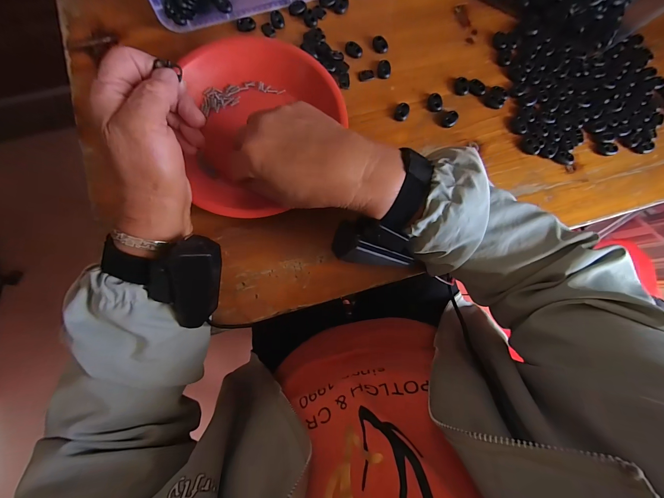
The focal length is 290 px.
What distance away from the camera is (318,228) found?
0.307 metres

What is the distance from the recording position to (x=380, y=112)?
1.103 feet

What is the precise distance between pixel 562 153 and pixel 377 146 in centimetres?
25.8

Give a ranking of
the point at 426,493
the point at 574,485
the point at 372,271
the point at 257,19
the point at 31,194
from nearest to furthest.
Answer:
the point at 574,485 → the point at 426,493 → the point at 372,271 → the point at 257,19 → the point at 31,194

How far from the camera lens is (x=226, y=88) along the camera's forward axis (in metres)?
0.325

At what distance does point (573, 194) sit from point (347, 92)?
287 mm

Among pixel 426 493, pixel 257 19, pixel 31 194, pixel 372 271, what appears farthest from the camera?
pixel 31 194

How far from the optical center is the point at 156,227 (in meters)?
0.211

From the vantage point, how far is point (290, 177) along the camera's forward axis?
215mm

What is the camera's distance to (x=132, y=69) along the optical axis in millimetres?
203

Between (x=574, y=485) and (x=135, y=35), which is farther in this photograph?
(x=135, y=35)

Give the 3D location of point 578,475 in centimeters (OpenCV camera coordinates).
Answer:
(10.8, 10.0, 12.7)

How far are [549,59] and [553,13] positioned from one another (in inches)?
2.17

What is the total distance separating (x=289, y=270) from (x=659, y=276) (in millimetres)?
874

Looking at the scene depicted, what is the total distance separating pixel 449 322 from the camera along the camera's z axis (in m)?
0.405

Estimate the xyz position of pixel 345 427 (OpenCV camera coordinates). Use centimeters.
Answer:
(1.0, 13.5, 21.8)

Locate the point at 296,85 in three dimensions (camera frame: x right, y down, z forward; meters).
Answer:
(-0.039, -0.182, 0.322)

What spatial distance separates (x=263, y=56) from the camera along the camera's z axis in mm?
317

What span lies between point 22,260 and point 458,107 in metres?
1.561

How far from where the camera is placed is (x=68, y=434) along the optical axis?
20.4cm

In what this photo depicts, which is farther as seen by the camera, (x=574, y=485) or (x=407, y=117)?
(x=407, y=117)

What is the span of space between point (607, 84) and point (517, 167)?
0.163 metres

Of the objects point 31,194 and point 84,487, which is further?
point 31,194
